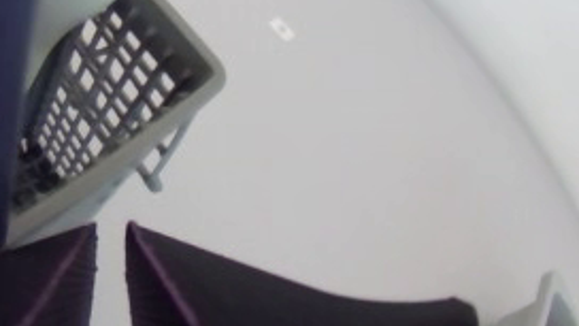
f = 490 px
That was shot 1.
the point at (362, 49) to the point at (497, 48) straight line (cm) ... 24.4
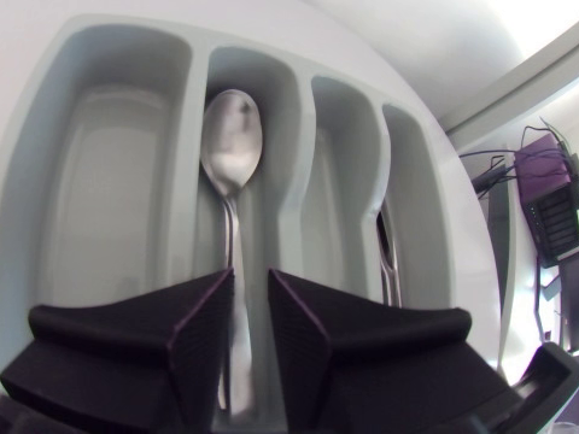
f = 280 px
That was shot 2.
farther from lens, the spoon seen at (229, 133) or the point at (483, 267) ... point at (483, 267)
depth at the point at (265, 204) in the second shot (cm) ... 16.4
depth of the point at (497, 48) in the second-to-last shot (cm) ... 53.5
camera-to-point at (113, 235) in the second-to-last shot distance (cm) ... 20.1
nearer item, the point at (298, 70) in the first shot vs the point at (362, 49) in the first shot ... point at (298, 70) in the first shot
